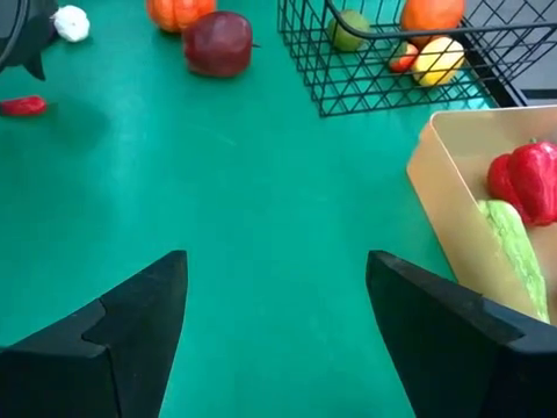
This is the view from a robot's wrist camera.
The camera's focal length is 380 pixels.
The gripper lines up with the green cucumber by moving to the right.
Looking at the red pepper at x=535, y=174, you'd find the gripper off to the left in this shot.
